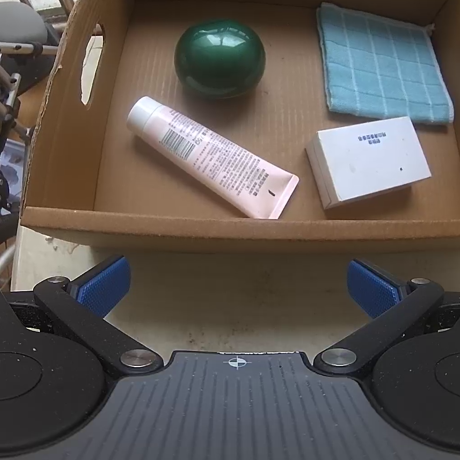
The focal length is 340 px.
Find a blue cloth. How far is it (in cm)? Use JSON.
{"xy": [379, 64], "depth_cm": 29.4}
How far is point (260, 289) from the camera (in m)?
0.254
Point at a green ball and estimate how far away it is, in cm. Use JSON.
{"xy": [218, 56], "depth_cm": 24.3}
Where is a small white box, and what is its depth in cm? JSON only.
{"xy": [359, 160], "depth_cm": 24.5}
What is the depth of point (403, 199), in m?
0.274
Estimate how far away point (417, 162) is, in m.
0.251
